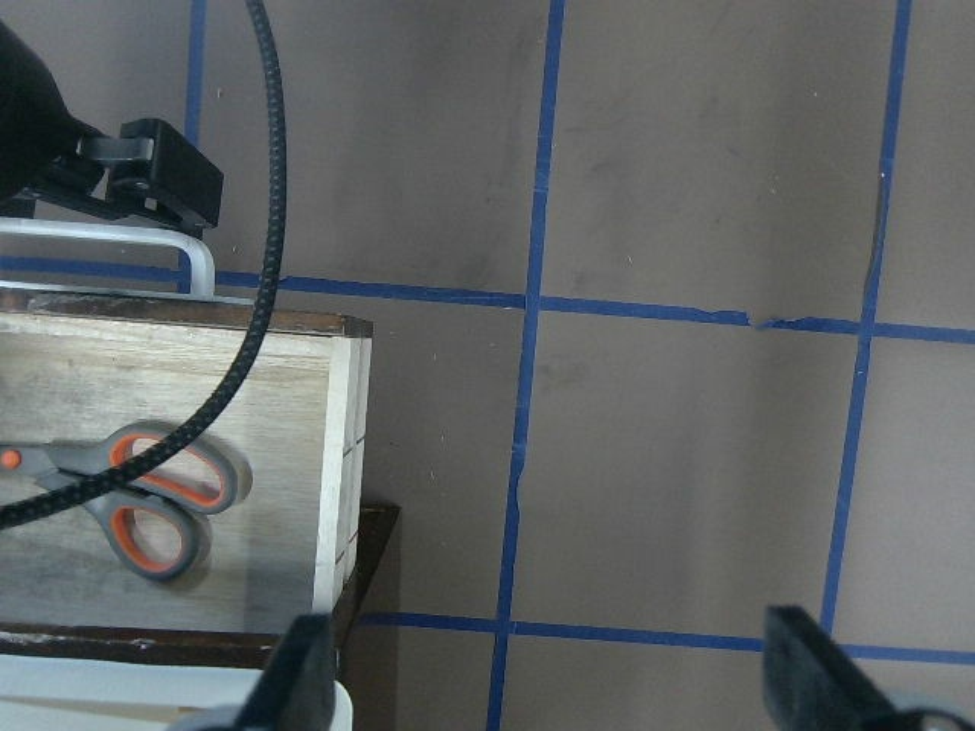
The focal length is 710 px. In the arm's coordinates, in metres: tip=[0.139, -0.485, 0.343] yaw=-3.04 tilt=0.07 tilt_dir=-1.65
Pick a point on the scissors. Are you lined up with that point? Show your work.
Scissors: pixel (154, 521)
Going straight down, the gripper lands at: (506, 432)
Offset right in the picture ≈ -0.195 m
Offset up in the picture ≈ -0.029 m
Picture right, in the arm's axes = (cos(yaw), sin(yaw)) = (cos(-3.04), sin(-3.04)) = (-0.995, -0.101)
Picture up, in the arm's axes = (-sin(yaw), cos(yaw)) = (0.101, -0.995)
Move = offset right × picture right + offset up × picture up = -0.195 × (-0.995, -0.101) + (-0.029) × (0.101, -0.995) = (0.191, 0.049) m
Target = tip + move = (0.139, -0.485) + (0.191, 0.049) = (0.330, -0.436) m
Distance to move = √(0.191² + 0.049²) = 0.197 m
Lined up (within 0.02 m)? 0.197 ≥ 0.02, so no
